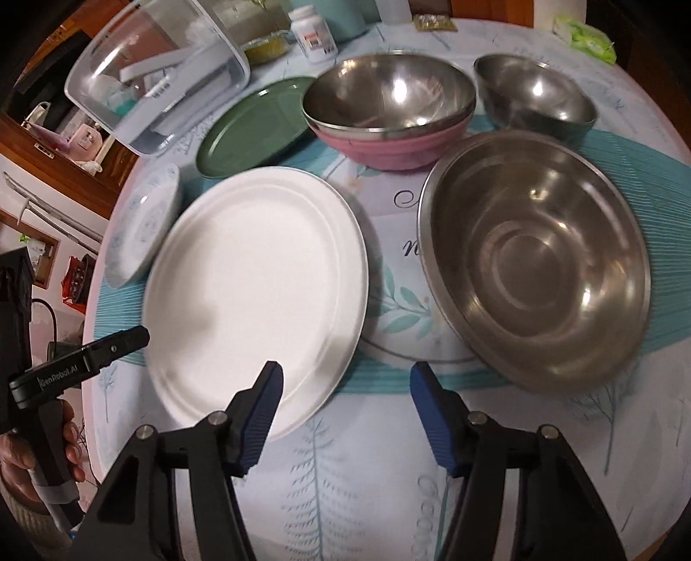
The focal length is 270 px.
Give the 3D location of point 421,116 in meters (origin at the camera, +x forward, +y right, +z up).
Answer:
(0.155, 0.055, 0.133)

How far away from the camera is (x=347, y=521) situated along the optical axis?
130 mm

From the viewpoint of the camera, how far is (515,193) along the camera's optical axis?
0.134m

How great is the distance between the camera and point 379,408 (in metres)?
0.147

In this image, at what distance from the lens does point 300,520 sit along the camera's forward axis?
0.137 metres

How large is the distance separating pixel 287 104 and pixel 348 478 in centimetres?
36.5

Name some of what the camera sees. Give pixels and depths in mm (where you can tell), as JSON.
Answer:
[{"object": "green packet", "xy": [587, 35]}, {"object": "plain white plate", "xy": [255, 293], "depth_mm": 190}, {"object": "floral plate", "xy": [142, 224], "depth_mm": 275}, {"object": "white pill bottle", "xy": [312, 36]}, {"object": "large steel bowl", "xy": [535, 258], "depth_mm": 139}, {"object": "clear lidded container", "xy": [160, 86]}]

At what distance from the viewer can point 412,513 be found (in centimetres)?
12.2

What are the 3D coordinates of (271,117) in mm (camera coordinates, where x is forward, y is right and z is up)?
(248, -88, 211)

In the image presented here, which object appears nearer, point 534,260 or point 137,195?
point 534,260

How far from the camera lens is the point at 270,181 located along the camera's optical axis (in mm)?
195

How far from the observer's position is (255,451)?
7.4cm

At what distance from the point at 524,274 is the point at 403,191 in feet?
0.340

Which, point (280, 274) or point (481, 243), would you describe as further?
point (280, 274)

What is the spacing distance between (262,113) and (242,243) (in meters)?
0.190

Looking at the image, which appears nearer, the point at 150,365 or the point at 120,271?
the point at 150,365

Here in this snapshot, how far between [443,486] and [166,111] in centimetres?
55.4

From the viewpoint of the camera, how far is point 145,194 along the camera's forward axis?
0.925ft
